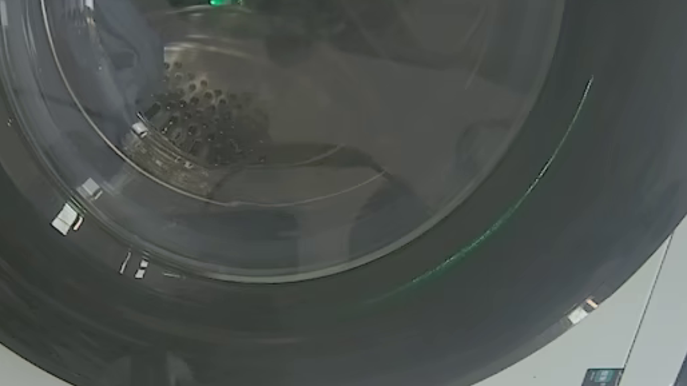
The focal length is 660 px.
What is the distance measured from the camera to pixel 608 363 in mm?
473

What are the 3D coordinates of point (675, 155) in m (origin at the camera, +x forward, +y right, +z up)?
(0.348, 0.148, 0.016)

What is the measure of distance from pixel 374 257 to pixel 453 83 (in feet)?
0.337

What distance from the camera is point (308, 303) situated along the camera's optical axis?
394 mm

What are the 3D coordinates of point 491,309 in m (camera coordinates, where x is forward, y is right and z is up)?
(0.392, 0.080, -0.066)

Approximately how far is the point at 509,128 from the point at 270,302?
15.8cm

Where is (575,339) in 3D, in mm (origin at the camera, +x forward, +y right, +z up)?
(459, 144, -95)

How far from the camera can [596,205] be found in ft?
1.191

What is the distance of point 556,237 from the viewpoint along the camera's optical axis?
37.3 cm

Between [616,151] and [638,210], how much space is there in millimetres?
31

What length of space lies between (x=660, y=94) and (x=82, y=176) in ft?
0.956

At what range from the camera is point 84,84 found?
1.177 feet

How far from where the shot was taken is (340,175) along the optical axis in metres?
0.388

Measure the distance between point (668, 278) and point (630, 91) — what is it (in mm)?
152

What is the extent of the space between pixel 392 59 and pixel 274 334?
169 mm

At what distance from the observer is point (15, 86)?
33.4cm

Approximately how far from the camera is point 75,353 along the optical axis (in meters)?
0.368

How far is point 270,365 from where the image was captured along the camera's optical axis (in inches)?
15.60
